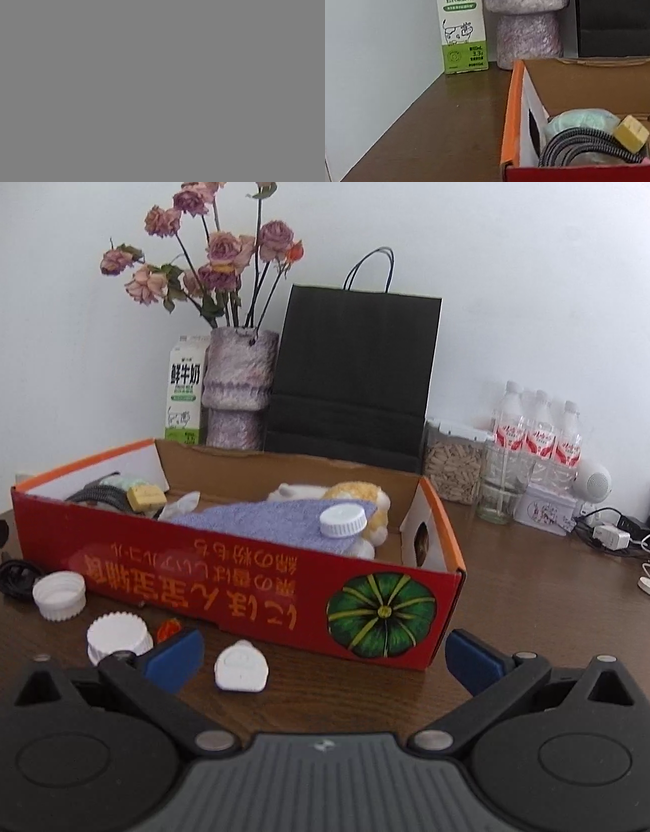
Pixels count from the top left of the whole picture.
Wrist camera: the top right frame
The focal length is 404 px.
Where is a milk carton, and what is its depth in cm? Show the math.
Position in the image: (459, 4)
Endpoints: (437, 4), (481, 0)
Span in the image = sqrt((481 - 437)^2 + (4 - 0)^2) = 44 px
Physical span ≈ 7.1 cm
Depth = focal length * physical span / span in the image = 404 * 7.1 / 44 = 65.2 cm
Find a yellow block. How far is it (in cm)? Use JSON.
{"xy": [632, 133], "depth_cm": 25.4}
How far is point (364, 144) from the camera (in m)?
0.878
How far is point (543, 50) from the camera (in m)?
0.610
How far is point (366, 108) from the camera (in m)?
0.840
